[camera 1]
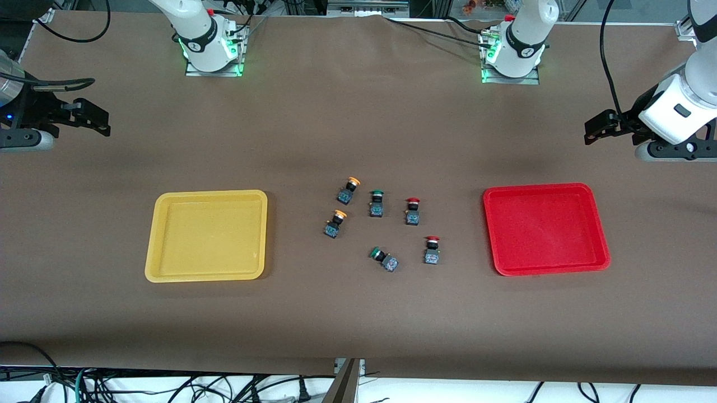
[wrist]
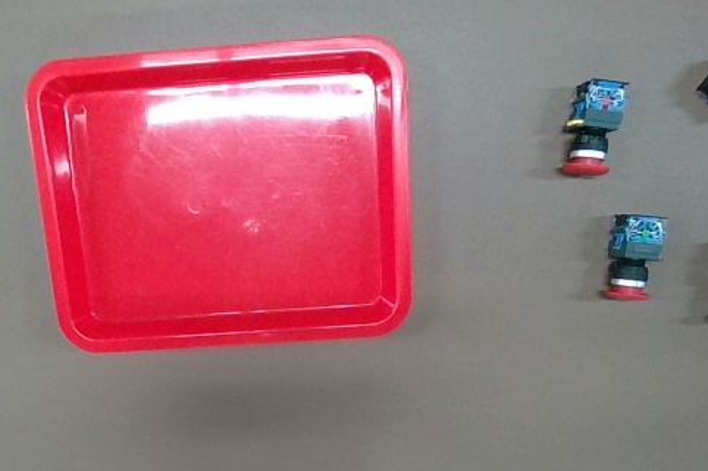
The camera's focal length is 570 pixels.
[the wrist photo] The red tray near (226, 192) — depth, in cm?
Somewhere near 53.1cm.
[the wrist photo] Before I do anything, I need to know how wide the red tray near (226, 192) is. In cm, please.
Probably around 33.1cm.
